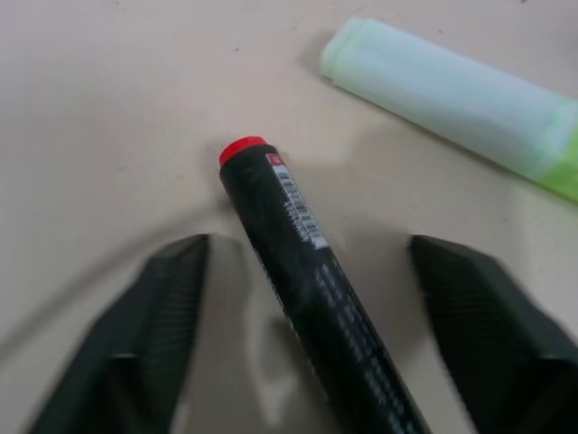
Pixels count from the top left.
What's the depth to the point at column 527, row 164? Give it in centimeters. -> Roughly 10.4 centimeters.
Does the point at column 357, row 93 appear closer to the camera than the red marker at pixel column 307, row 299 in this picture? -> no
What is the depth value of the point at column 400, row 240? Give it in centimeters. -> The depth is 10.4 centimeters.
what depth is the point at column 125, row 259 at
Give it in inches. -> Roughly 4.0 inches from the viewpoint.
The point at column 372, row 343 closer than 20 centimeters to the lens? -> yes
